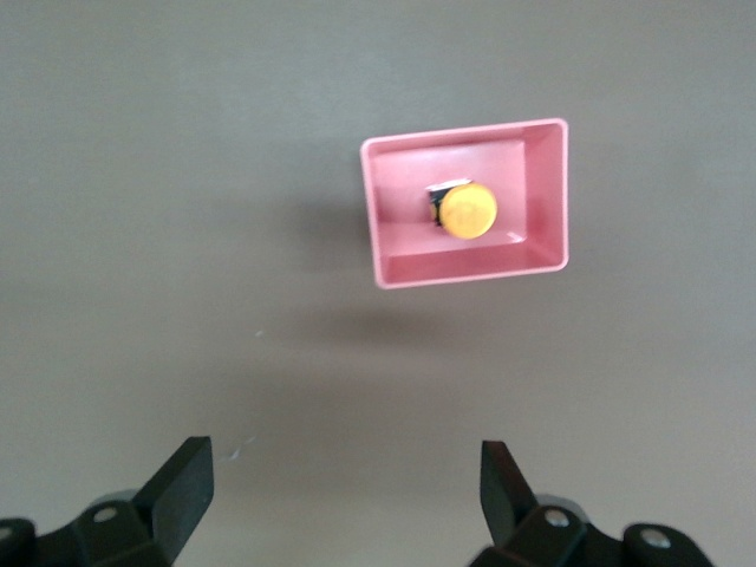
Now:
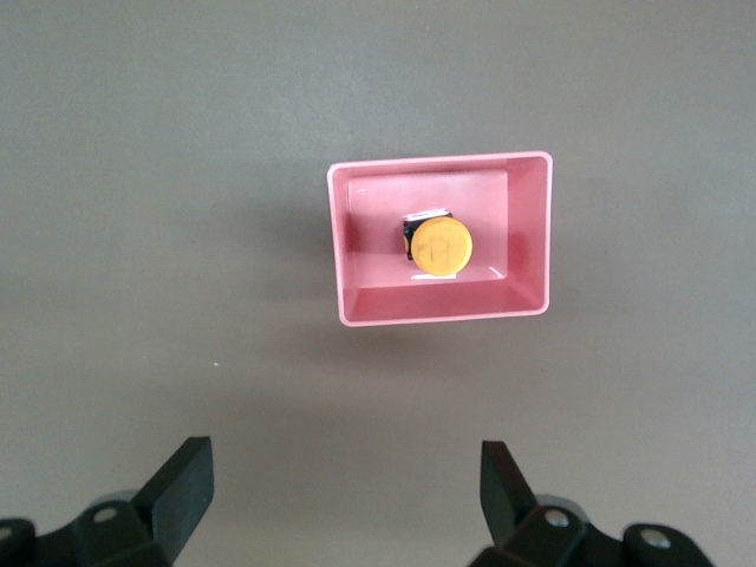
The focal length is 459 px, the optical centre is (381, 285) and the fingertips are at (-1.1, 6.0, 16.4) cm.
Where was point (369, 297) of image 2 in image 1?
[401, 263]
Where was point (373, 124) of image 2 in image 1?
[397, 102]
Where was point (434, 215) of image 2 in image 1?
[457, 184]
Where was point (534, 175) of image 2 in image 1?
[550, 141]
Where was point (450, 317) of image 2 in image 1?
[478, 275]
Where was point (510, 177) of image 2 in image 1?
[527, 145]
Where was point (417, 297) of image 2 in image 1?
[446, 260]
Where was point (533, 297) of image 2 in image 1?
[553, 255]
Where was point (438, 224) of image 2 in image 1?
[465, 189]
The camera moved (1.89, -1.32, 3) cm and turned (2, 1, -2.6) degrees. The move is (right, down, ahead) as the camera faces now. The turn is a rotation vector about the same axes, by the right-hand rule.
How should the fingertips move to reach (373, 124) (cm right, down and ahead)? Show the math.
Match in image 1: (397, 102)
Lens distortion: small
Without the rotation = (397, 102) rotated by (-2, -1, 2.6) degrees = (397, 121)
Parallax in x = 397 - 373 = 24 px
Pixels from centre = 397 - 381 = 16 px
Depth = (focal length · move right - pixels from centre · move ahead) / parallax = (459 · 1.89 - 16 · 3) / 24 = (867.51 - 48) / 24 = 819.51 / 24 = 34.1 cm
Right of the camera = (x - centre x) · depth / focal length = (373 - 381) · 34.1 / 459 = -0.6 cm
Down from the camera = (y - centre y) · depth / focal length = (124 - 285) · 34.1 / 459 = -12.0 cm
Offset = (right, down, depth) - fingertips = (-0.6, -12.0, 34.1) - (-1.1, 6.0, 16.4) = (0.5, -18.0, 17.7) cm
Would closing now pinch that exact spot? no
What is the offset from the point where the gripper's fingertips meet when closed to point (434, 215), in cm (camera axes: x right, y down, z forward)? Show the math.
Match in image 1: (457, 184)
Lens distortion: small
Without the rotation = (457, 184) rotated by (-2, -1, 2.6) degrees = (452, 204)
Parallax in x = 452 - 434 = 18 px
Pixels from centre = 452 - 381 = 71 px
Depth = (focal length · move right - pixels from centre · move ahead) / parallax = (459 · 1.89 - 71 · 3) / 18 = (867.51 - 213) / 18 = 654.51 / 18 = 36.4 cm
Right of the camera = (x - centre x) · depth / focal length = (434 - 381) · 36.4 / 459 = 4.2 cm
Down from the camera = (y - centre y) · depth / focal length = (215 - 285) · 36.4 / 459 = -5.6 cm
Offset = (right, down, depth) - fingertips = (4.2, -5.6, 36.4) - (-1.1, 6.0, 16.4) = (5.3, -11.6, 20.0) cm
Would closing now pinch that exact spot? no
